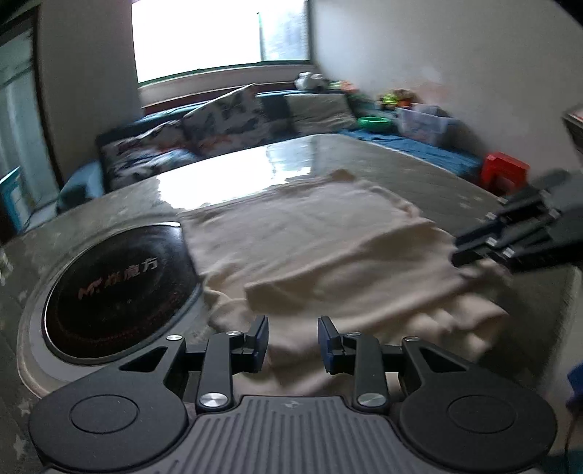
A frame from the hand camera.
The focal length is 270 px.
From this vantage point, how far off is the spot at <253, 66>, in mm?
about 2400 millimetres
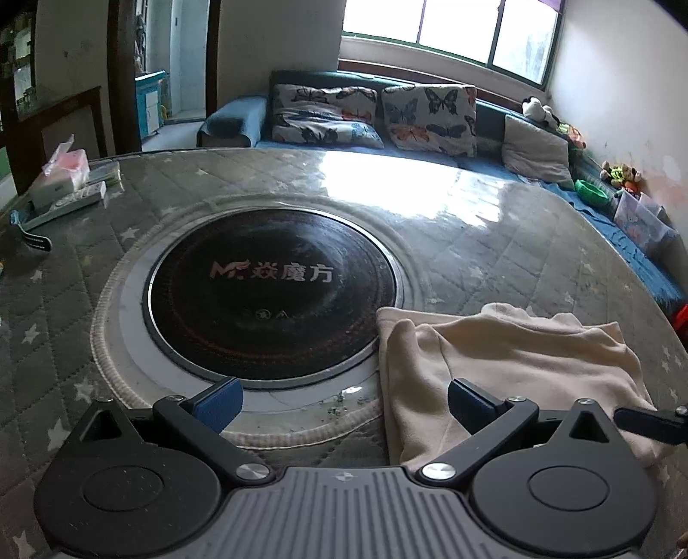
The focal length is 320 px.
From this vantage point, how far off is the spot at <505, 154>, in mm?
about 1840 millimetres
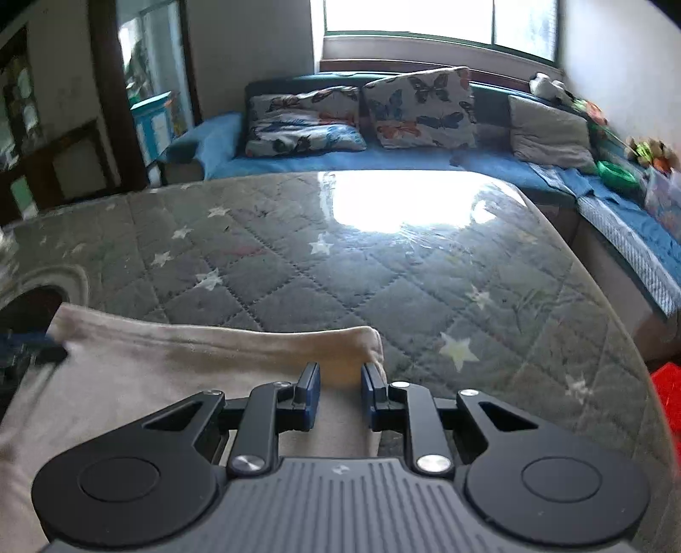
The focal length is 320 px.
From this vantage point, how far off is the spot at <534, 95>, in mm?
about 1480 millimetres
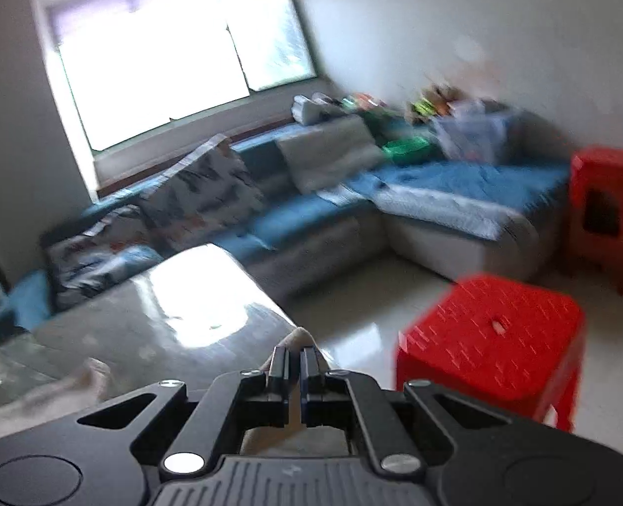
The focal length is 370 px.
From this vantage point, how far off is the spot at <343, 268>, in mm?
about 1809 millimetres
